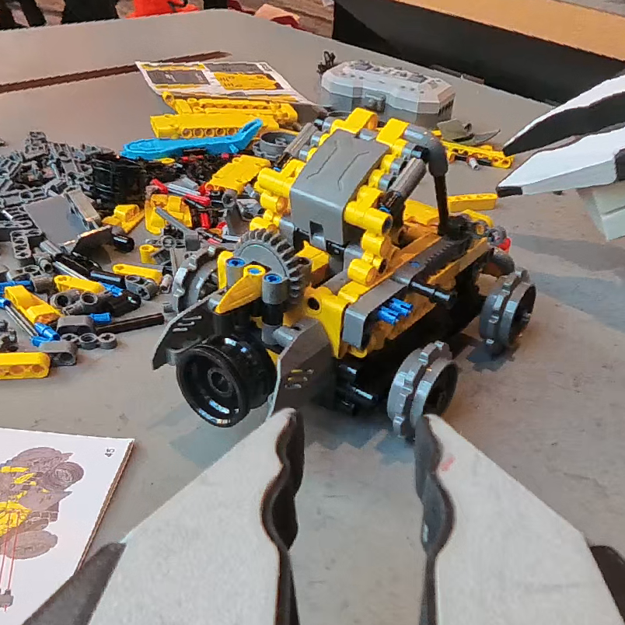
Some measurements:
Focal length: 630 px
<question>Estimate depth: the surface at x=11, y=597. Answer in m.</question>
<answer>0.178 m or so.</answer>
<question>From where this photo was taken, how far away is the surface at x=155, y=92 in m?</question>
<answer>The camera is 0.617 m from the surface at x=155, y=92.</answer>
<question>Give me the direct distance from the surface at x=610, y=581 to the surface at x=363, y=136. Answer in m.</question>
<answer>Roughly 0.206 m in a straight line.</answer>
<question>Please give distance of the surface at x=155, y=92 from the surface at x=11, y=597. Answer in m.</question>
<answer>Close to 0.509 m.</answer>
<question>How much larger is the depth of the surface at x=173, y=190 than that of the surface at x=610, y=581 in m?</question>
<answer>It's 0.363 m farther away.</answer>
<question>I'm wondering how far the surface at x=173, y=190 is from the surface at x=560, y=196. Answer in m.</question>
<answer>roughly 0.273 m</answer>
